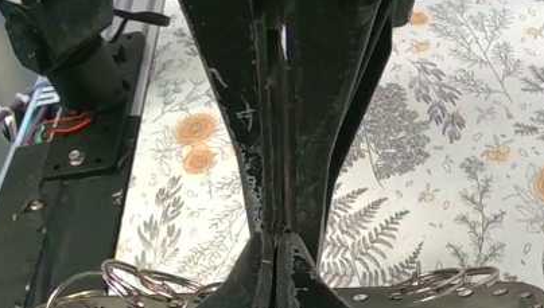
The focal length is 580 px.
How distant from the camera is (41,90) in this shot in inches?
24.26

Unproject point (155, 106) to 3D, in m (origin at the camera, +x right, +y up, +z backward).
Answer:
(-0.111, 0.045, -0.562)

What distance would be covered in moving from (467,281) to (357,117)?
24.7 centimetres

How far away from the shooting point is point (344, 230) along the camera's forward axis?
16.65 inches

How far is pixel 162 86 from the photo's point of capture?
582mm

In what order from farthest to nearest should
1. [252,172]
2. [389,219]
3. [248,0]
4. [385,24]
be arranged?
[389,219] > [385,24] > [252,172] > [248,0]

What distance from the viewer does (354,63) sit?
0.420 ft

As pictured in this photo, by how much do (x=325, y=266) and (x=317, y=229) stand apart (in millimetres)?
264

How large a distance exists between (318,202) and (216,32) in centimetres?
4.9

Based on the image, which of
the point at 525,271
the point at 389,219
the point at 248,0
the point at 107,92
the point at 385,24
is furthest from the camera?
the point at 107,92

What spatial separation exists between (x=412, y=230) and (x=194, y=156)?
7.81 inches

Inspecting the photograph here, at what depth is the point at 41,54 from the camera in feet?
1.59

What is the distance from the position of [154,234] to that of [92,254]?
5.1 centimetres

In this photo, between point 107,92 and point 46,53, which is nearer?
point 46,53

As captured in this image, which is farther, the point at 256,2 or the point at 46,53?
the point at 46,53

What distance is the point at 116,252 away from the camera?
1.484 feet

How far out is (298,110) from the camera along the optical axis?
0.13m

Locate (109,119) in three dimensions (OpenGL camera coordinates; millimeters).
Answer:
(-153, 33, -552)

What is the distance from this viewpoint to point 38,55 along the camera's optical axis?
1.597 feet

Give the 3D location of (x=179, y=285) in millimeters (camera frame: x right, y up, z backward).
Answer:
(-67, -96, -420)

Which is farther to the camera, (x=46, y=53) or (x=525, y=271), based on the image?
(x=46, y=53)

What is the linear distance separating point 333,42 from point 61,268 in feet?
1.27

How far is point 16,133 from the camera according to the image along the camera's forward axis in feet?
1.89
